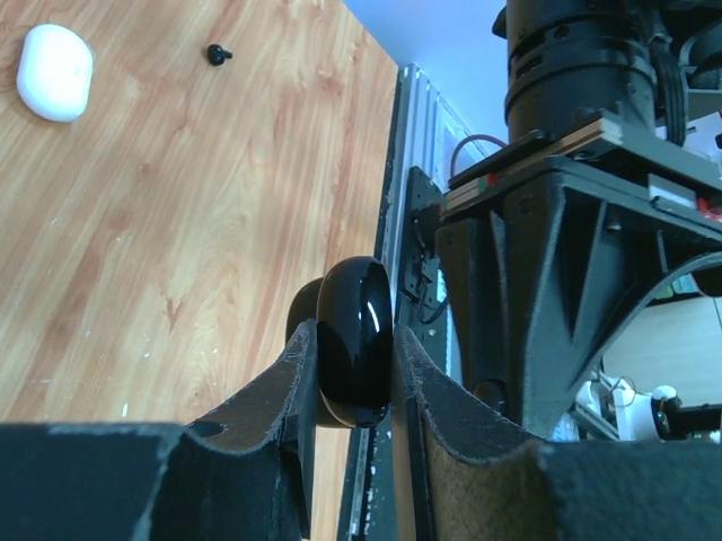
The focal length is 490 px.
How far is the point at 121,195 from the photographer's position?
34.8 centimetres

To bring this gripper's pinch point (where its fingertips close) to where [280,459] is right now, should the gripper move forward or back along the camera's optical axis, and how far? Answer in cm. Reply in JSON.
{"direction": "back", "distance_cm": 7.8}

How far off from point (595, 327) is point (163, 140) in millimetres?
346

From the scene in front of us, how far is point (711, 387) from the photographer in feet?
11.396

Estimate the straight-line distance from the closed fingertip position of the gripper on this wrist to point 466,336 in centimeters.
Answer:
4.3

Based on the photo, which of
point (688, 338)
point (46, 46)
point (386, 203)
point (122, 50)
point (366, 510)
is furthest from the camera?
point (688, 338)

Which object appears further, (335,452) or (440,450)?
(335,452)

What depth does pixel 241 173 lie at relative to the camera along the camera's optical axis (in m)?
0.442

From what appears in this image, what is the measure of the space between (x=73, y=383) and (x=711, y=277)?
350 mm

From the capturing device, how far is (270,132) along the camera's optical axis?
48.4cm

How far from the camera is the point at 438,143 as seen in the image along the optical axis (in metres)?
0.773

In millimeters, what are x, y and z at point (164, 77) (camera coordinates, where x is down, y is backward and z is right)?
(-160, -403, -163)

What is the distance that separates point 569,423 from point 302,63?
0.752 meters

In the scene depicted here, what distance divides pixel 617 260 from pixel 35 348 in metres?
0.306

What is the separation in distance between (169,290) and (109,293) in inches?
1.70

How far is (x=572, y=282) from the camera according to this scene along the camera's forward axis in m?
0.161

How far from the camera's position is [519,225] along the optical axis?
157 mm

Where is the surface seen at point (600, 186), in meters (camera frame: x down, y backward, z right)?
(-0.027, -0.156, 0.077)

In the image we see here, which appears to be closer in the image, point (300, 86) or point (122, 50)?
point (122, 50)

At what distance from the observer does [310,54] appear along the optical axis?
571mm

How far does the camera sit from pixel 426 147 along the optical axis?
2.420 ft

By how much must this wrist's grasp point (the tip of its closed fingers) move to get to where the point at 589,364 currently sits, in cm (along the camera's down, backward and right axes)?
(1.2, -1.1, 7.7)

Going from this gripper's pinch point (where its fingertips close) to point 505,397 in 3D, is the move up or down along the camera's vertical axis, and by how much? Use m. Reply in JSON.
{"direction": "down", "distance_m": 0.021}

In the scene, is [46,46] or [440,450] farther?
[46,46]

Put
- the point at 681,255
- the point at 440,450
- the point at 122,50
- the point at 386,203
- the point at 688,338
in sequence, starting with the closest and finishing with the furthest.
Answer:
1. the point at 440,450
2. the point at 681,255
3. the point at 122,50
4. the point at 386,203
5. the point at 688,338

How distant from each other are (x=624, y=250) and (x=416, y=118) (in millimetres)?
604

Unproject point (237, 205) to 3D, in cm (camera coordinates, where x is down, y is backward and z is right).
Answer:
(-5.7, -42.8, -10.8)
